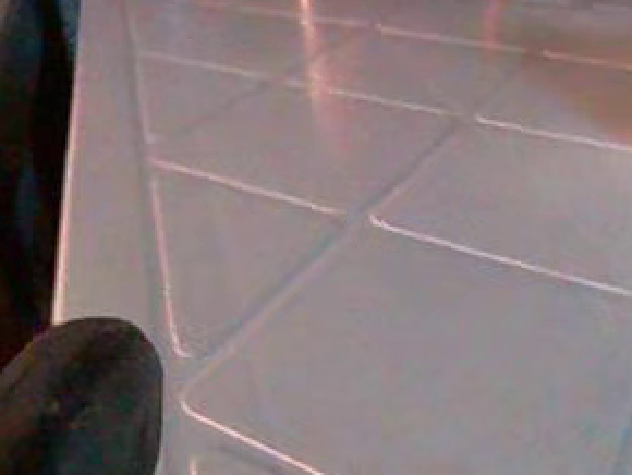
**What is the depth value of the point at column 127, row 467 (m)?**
That's 0.091 m.

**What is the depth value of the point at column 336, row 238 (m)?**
That's 0.277 m.

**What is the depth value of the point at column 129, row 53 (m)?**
That's 0.482 m.

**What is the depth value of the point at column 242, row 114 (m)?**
That's 0.384 m.

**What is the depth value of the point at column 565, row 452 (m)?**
That's 0.182 m.

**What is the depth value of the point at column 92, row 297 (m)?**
That's 0.254 m.

